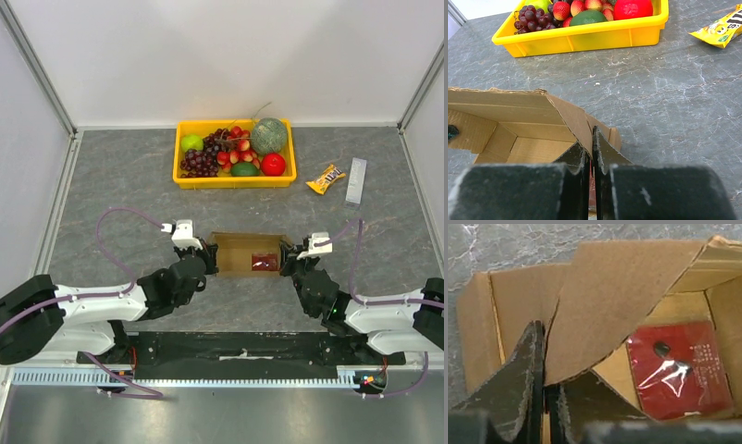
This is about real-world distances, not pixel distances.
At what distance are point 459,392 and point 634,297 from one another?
160mm

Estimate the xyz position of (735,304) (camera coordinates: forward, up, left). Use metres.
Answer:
(0.295, 0.020, -0.090)

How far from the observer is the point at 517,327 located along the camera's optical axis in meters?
0.175

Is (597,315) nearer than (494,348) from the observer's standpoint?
Yes

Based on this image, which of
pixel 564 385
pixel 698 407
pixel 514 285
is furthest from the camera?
pixel 698 407

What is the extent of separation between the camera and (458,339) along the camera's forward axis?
0.233m

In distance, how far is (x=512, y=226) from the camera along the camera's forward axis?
263 mm

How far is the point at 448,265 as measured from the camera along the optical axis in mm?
239

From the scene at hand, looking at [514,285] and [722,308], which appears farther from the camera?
[722,308]

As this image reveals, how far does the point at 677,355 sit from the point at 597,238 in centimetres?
9.2

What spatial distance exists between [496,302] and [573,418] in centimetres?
12.3

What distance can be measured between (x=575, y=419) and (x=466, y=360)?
161mm

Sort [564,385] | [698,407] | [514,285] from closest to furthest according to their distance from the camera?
[564,385], [514,285], [698,407]

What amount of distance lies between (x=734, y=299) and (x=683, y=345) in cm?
4.5

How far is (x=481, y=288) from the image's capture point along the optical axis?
0.193 m

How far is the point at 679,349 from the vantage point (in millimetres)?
292

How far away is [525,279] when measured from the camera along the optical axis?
0.536 feet

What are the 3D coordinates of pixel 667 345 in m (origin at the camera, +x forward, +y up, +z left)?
(0.289, -0.007, -0.045)

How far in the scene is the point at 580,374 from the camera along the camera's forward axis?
9.9 centimetres

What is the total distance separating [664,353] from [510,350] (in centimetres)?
12.9

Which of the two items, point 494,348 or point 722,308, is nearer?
point 494,348

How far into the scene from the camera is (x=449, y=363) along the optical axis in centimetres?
22.8

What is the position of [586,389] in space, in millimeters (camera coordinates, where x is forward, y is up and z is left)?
(94, -11, 2)
